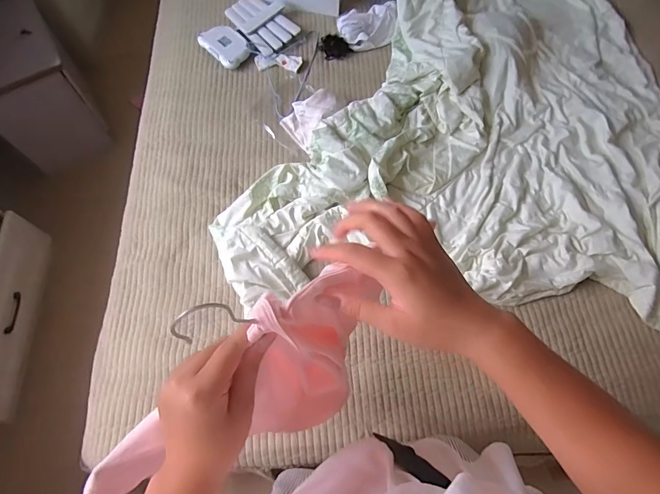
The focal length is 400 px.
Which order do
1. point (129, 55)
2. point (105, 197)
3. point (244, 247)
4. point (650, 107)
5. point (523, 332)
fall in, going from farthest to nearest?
point (129, 55) > point (105, 197) > point (650, 107) > point (244, 247) > point (523, 332)

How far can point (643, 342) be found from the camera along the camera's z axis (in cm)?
95.9

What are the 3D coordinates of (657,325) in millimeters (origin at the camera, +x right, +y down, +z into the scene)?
(781, 187, 962)

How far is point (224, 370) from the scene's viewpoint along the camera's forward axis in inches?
11.47

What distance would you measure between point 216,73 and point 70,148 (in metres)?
0.810

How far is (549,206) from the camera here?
110.3 centimetres

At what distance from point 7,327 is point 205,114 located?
0.905 meters

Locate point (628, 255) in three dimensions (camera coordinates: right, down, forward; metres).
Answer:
(0.749, 0.020, 1.010)

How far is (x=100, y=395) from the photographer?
0.935m

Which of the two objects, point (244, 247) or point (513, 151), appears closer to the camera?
point (244, 247)

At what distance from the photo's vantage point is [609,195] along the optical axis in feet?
3.573

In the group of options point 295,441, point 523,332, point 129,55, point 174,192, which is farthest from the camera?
point 129,55

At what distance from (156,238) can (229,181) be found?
0.250 metres

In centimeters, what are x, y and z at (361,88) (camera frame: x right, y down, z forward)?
(10.0, -50.9, 128.5)

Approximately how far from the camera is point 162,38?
4.456ft

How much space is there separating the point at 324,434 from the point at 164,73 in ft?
3.863

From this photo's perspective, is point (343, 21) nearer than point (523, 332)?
No

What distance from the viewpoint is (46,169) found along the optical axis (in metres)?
1.632

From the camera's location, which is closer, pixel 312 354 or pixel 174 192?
pixel 312 354

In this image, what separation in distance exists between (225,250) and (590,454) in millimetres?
838

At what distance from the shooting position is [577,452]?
31.1cm

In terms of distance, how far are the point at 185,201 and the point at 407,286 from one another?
3.085 ft

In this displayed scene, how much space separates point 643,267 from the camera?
0.984 meters
